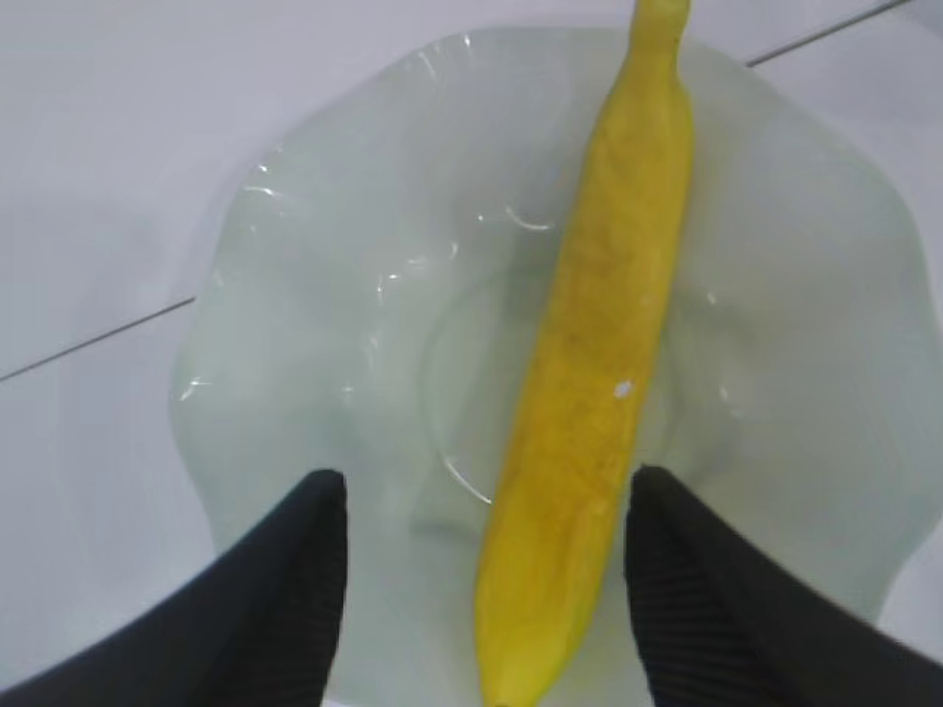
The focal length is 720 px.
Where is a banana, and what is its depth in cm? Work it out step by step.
Position in the image: (598, 368)
Opposite edges: (536, 341), (652, 369)
Size in the image = sqrt((652 - 536)^2 + (369 - 341)^2) = 119 px
True size ≈ 3.5 cm
Distance from the camera = focal length * true size / size in the image = 720 * 3.5 / 119 = 21.2 cm
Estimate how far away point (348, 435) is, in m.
0.24
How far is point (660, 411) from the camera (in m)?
0.24
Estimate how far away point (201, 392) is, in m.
0.23
